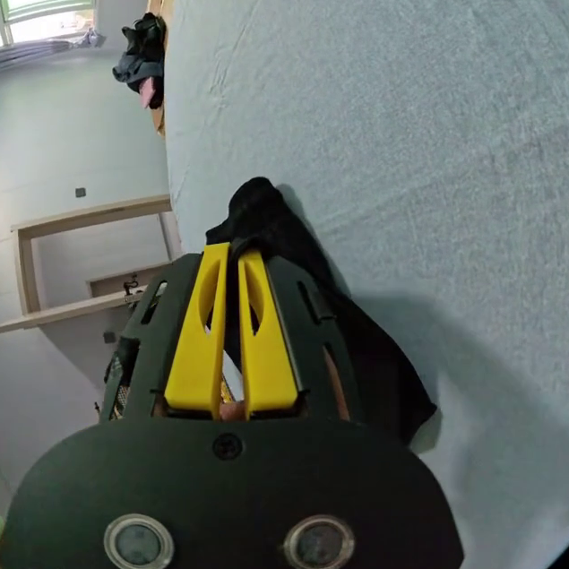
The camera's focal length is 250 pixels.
Quick one: depth of the spot at <104, 254> (centimeters)? Answer: Roughly 261.4 centimeters from the viewpoint.
The spot at <410, 271> and the spot at <99, 325>: which is further from the camera? Answer: The farther one is the spot at <99, 325>.
So how far away from us is the spot at <334, 194> in this picture (centimeters)? Answer: It's 25.8 centimeters away.
Work out how far the spot at <367, 240> is from the camera's viewpoint. Use centimeters. Answer: Maybe 24.3 centimeters.
